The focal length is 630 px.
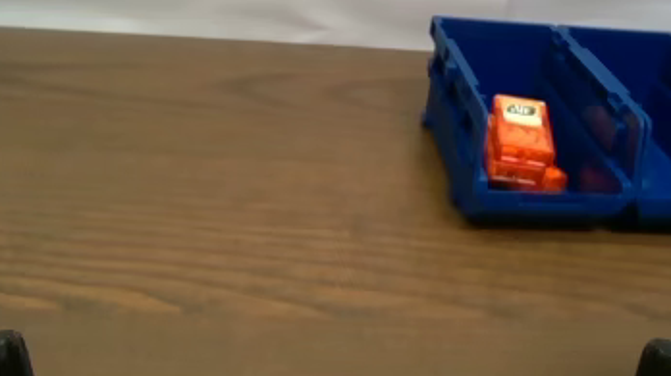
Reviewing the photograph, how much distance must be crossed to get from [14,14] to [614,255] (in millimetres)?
553

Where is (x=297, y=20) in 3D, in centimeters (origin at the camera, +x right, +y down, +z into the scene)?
(-3.6, -16.3, 59.5)

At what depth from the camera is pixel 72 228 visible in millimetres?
365

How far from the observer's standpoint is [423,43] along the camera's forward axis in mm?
616

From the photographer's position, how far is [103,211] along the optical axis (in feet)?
1.248

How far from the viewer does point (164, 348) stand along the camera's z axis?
11.96 inches

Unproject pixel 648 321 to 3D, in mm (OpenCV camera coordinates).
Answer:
(171, 72, 350)

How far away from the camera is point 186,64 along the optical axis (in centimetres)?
55.3

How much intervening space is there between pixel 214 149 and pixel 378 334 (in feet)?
0.631

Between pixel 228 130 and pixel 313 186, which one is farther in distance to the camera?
pixel 228 130

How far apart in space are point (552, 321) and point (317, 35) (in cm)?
36.9

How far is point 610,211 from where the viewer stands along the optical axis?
382mm

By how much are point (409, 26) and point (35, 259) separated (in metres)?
0.405

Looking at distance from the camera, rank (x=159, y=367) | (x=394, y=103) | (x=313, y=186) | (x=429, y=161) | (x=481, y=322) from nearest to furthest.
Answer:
(x=159, y=367) → (x=481, y=322) → (x=313, y=186) → (x=429, y=161) → (x=394, y=103)

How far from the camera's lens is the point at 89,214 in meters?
0.376

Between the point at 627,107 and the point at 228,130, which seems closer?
the point at 627,107

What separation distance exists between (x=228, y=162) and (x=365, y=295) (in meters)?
0.148

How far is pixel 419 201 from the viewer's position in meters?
0.418

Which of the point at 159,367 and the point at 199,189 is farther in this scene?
the point at 199,189

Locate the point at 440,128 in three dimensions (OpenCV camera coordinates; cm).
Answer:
(7.6, -4.4, 45.1)

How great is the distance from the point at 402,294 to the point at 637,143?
6.51 inches

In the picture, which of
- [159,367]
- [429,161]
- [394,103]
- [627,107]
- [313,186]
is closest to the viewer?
[159,367]

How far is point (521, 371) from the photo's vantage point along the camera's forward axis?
0.314 meters
